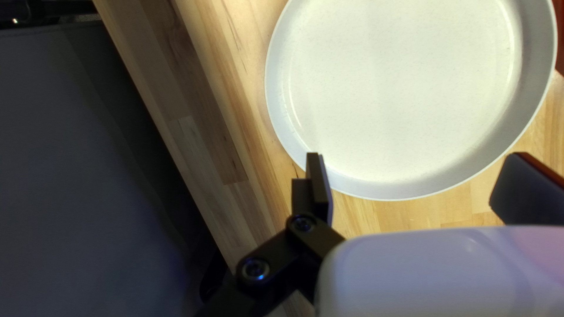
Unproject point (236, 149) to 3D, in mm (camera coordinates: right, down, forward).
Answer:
(-53, -19, 370)

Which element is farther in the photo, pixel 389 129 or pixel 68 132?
pixel 68 132

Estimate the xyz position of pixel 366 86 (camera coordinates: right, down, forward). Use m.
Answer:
(0.085, -0.078, 0.313)

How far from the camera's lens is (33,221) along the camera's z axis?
0.333 metres

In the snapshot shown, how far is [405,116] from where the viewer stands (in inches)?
12.65

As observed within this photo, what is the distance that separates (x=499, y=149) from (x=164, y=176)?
45.9cm

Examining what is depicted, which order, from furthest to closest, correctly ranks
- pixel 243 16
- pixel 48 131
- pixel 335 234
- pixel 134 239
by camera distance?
1. pixel 134 239
2. pixel 48 131
3. pixel 243 16
4. pixel 335 234

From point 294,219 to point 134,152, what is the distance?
1.415 ft

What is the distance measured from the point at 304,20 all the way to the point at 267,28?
0.118 ft

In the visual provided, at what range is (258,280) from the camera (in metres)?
0.091

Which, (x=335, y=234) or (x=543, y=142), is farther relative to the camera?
(x=543, y=142)

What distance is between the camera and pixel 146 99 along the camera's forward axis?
1.165 feet

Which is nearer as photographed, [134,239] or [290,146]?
[290,146]

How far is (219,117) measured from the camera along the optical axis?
35.4 cm

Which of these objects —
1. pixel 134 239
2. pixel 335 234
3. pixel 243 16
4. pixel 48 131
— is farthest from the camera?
pixel 134 239

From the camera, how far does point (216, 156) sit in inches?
14.90

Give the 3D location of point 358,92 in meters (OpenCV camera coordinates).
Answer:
(0.078, -0.073, 0.317)

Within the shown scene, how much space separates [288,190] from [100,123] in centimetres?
27.1

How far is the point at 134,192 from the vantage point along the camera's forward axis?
0.460 meters

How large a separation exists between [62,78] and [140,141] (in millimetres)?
131

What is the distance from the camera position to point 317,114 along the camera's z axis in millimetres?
332

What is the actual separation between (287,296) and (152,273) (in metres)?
0.424

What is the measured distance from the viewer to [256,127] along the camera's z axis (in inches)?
13.91
